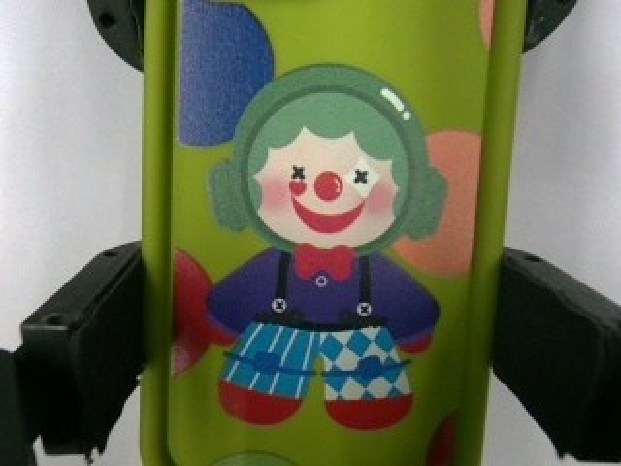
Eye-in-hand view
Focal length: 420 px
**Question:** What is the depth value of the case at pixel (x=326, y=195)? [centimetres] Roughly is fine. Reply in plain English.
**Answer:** The distance between the lens and the case at pixel (x=326, y=195) is 8cm.

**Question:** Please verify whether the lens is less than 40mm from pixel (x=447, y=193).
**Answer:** No.

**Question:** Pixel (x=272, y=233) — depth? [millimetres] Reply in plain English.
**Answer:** The camera sees pixel (x=272, y=233) at a depth of 76mm.

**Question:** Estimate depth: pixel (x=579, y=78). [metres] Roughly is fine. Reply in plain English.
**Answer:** Pixel (x=579, y=78) has a depth from the camera of 0.16m.

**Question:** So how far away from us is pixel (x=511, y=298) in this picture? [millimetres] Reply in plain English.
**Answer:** Pixel (x=511, y=298) appears at a camera distance of 77mm.

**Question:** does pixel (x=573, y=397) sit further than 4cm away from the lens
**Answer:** Yes.

